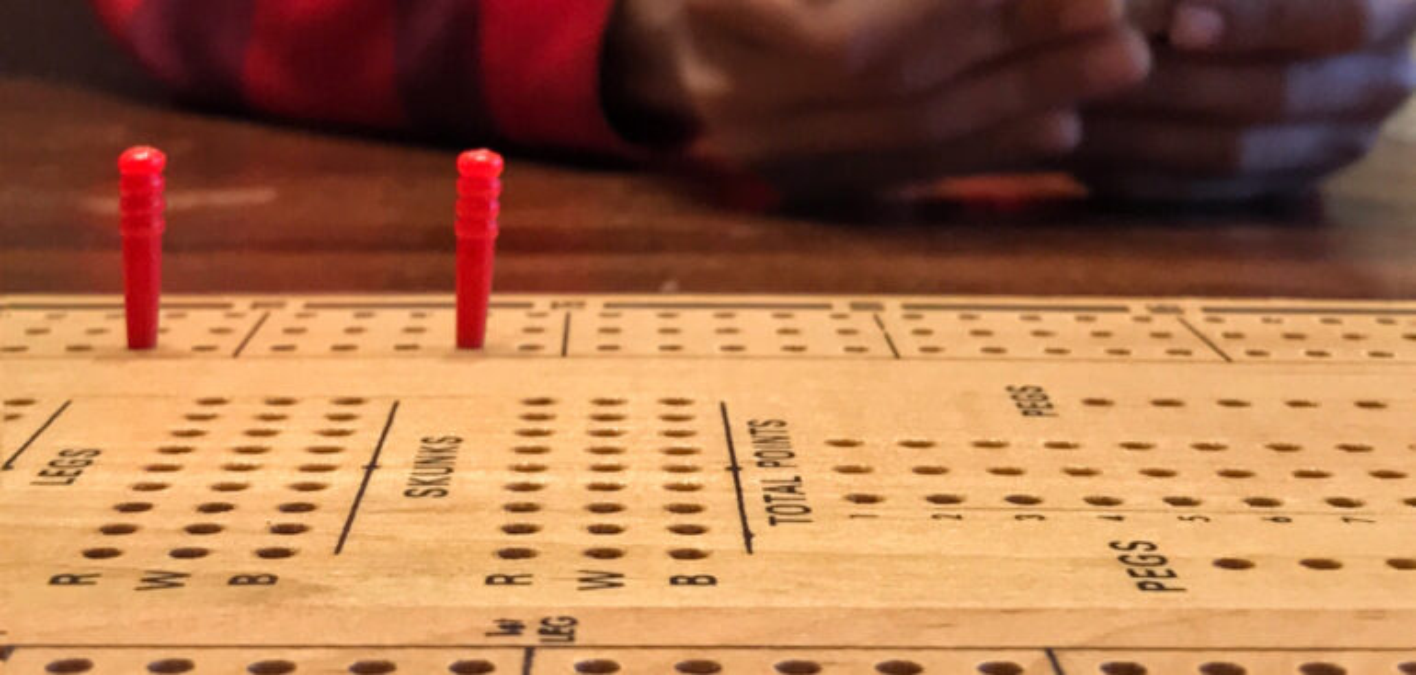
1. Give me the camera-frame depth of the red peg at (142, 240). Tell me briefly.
9.9 inches.
